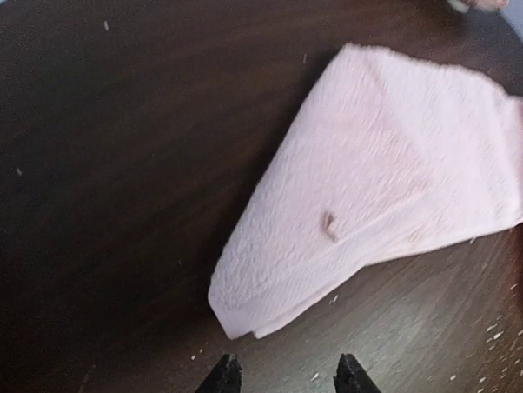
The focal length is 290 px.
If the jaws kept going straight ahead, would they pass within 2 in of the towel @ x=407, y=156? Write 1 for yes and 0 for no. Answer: 0
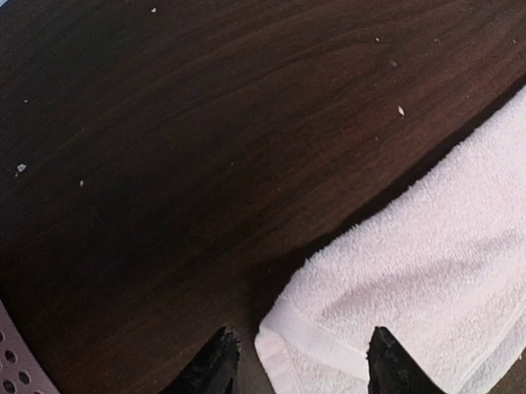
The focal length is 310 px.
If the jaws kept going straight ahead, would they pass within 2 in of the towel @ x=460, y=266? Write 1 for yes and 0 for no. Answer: 0
